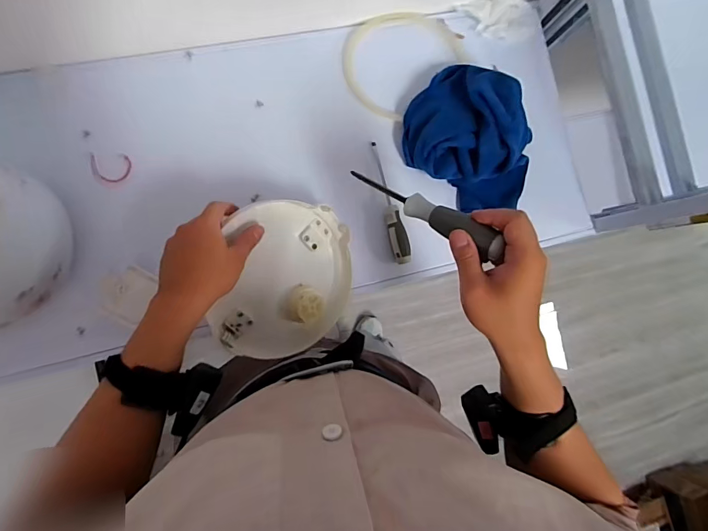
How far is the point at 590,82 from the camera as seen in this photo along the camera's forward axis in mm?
957

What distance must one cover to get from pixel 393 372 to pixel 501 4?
2.015 ft

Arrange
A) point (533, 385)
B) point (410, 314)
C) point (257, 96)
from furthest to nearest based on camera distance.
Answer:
point (410, 314), point (257, 96), point (533, 385)

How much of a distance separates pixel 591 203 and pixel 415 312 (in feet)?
2.428

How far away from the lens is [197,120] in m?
0.602

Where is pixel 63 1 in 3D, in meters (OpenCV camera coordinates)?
(-0.362, -0.329, 0.514)

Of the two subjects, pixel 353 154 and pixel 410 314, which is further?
pixel 410 314

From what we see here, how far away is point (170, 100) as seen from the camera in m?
0.599

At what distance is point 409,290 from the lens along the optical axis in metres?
1.549

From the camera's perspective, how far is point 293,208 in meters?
0.544

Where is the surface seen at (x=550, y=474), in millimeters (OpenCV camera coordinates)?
(197, 210, 414)

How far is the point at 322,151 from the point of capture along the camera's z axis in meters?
0.620

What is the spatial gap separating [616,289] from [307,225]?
187.4cm

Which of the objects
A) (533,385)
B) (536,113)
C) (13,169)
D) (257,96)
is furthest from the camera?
(536,113)

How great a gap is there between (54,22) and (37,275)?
0.322 meters

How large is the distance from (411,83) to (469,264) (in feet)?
1.285

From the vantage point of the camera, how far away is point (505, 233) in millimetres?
382

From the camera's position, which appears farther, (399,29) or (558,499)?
(399,29)

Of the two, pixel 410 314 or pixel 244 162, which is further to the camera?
pixel 410 314

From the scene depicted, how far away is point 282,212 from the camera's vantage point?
1.771ft

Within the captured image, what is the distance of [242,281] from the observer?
0.528 metres

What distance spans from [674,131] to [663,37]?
0.282 m

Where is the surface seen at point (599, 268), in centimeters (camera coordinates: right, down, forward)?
(113.3, 1.6, 190.6)
